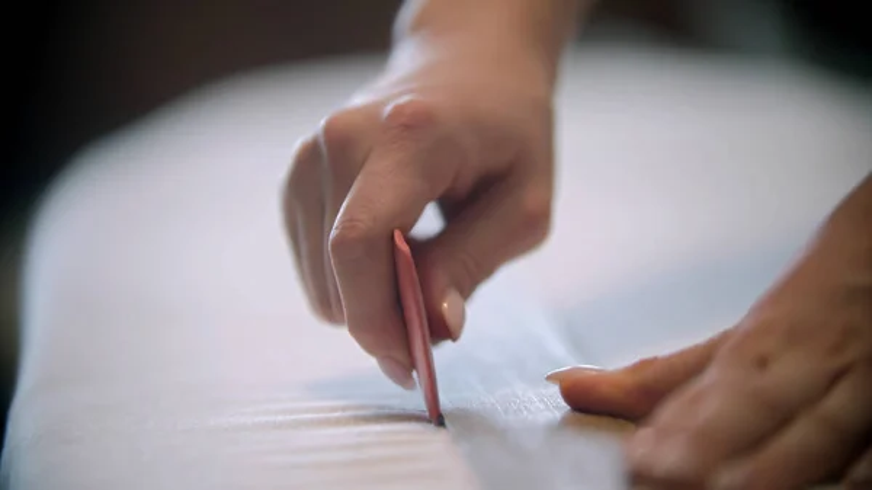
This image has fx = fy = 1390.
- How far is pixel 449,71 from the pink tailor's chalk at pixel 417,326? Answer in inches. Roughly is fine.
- ~4 in
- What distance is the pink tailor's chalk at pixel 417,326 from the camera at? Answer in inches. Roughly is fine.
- ~14 in
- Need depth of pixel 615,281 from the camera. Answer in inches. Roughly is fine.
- ~19 in
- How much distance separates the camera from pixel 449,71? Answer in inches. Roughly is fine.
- ~17 in
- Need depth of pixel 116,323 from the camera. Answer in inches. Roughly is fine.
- ~18 in
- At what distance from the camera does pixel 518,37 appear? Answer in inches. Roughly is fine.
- ~18 in
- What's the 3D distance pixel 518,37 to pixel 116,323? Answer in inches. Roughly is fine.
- ~6 in
